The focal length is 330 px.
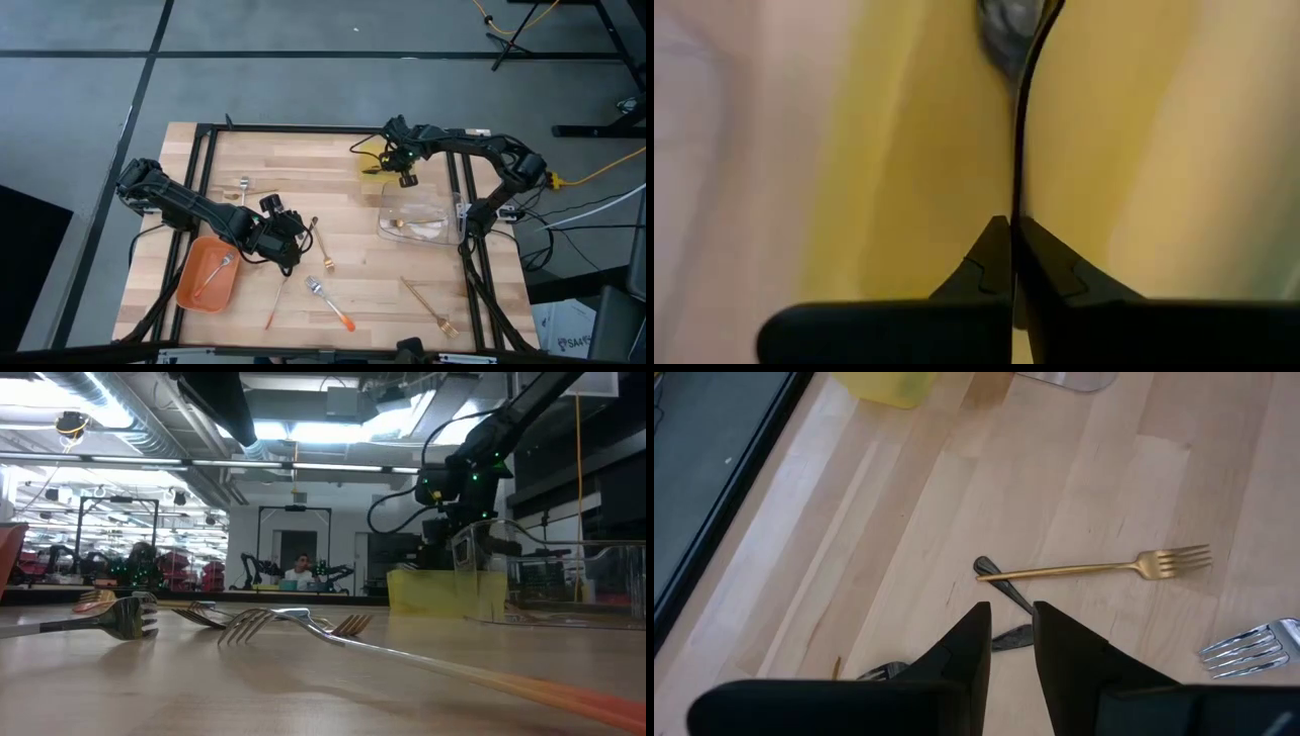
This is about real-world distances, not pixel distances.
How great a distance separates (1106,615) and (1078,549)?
0.06 meters

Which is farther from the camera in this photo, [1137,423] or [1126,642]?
[1137,423]

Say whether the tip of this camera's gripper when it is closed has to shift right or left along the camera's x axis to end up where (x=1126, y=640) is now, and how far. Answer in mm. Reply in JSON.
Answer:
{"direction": "right", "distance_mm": 105}

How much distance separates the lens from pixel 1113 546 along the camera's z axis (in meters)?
0.28

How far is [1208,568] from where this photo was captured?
25.7 cm

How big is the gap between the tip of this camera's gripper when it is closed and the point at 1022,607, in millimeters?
180

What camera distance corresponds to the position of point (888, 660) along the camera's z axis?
0.998 ft

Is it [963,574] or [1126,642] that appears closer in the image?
[1126,642]

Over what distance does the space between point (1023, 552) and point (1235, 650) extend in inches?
6.76

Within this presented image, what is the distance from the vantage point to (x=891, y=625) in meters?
0.31

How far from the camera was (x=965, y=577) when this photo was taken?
1.009 ft

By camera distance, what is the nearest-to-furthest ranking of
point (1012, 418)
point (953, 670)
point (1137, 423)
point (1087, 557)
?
point (953, 670), point (1087, 557), point (1137, 423), point (1012, 418)

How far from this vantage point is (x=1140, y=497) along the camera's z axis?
28.7cm

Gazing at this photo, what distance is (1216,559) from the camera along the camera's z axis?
0.26m

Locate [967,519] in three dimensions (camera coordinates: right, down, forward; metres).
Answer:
(-0.012, -0.038, 0.325)

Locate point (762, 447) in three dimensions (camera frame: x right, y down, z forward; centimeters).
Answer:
(-29.1, -14.8, 43.3)

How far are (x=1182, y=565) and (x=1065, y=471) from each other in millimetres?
131

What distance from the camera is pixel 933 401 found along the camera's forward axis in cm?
38.1

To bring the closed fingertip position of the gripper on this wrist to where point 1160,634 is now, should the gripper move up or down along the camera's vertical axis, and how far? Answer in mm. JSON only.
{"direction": "down", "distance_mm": 40}

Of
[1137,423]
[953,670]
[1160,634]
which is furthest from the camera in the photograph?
[1137,423]

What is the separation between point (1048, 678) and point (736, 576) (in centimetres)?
42.6

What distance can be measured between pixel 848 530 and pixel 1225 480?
1.192ft

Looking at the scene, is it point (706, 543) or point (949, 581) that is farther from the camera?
point (706, 543)

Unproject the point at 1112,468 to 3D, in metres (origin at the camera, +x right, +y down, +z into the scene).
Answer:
(0.122, -0.082, 0.301)

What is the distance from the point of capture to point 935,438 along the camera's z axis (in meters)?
0.36

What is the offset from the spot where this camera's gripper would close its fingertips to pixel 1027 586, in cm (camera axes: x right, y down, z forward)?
(3.3, 0.6, 18.1)

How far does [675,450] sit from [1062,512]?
220.9cm
